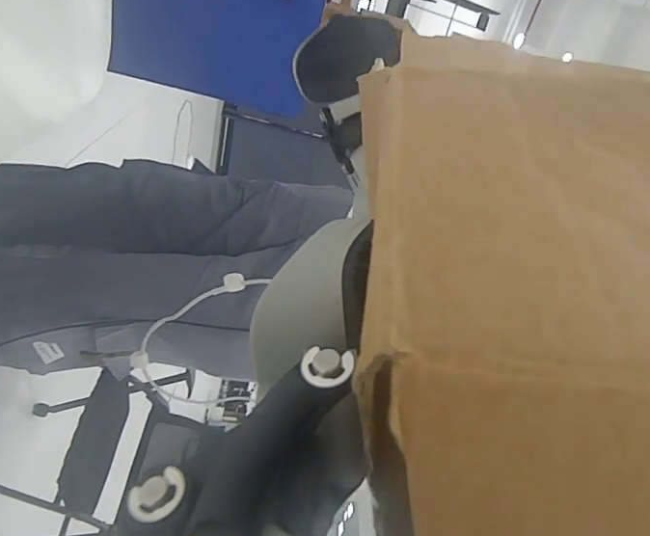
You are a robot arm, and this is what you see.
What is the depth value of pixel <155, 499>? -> 2.8 inches
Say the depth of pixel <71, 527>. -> 64.7 inches
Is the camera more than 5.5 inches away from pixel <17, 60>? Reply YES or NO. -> YES
